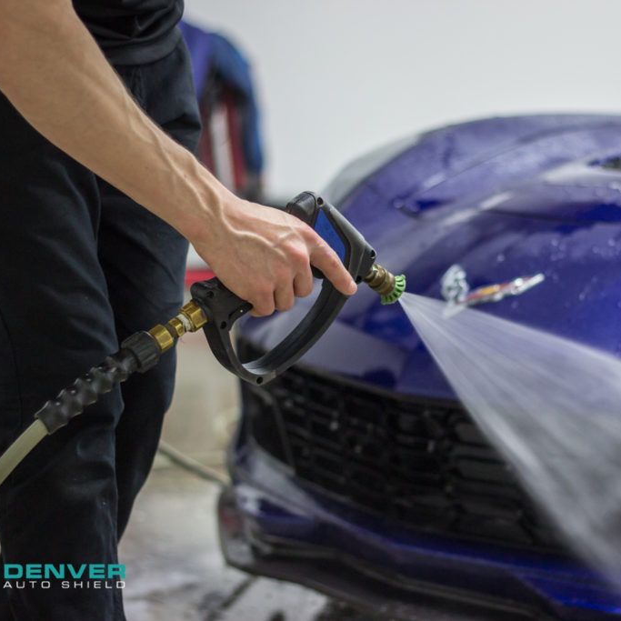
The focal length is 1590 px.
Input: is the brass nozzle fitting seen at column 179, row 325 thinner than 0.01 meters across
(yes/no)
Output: no
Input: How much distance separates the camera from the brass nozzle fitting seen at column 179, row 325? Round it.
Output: The brass nozzle fitting seen at column 179, row 325 sits 156 centimeters from the camera.
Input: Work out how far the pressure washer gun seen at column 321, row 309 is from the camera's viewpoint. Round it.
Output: The pressure washer gun seen at column 321, row 309 is at a depth of 166 centimeters.
